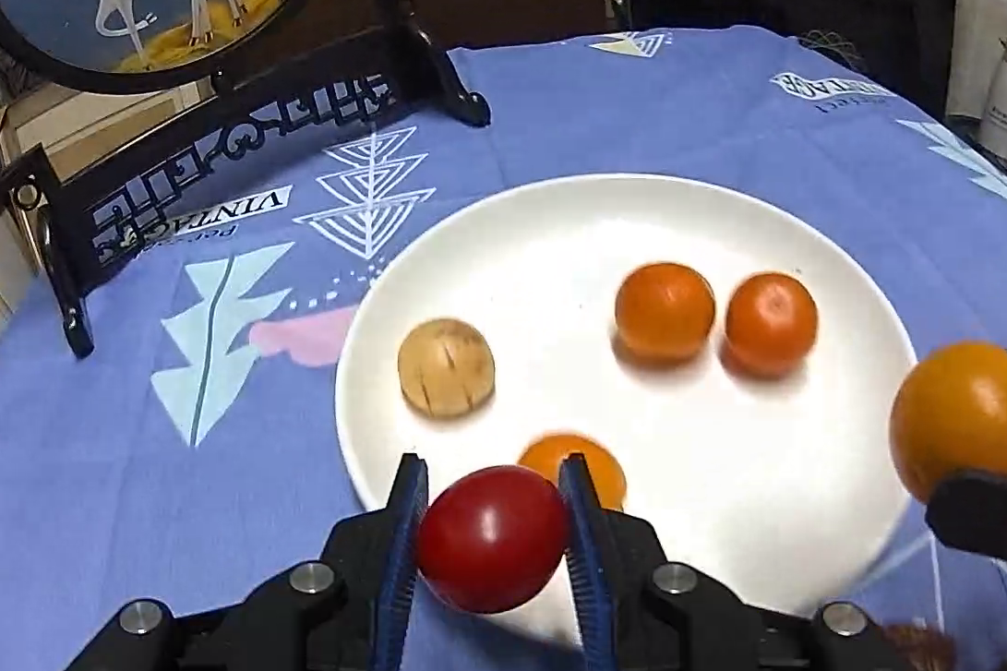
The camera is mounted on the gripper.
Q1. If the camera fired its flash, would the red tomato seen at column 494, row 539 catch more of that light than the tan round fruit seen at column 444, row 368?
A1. yes

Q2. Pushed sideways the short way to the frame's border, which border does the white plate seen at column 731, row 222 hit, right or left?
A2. right

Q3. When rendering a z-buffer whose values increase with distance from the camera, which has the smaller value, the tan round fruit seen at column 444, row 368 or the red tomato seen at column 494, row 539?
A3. the red tomato

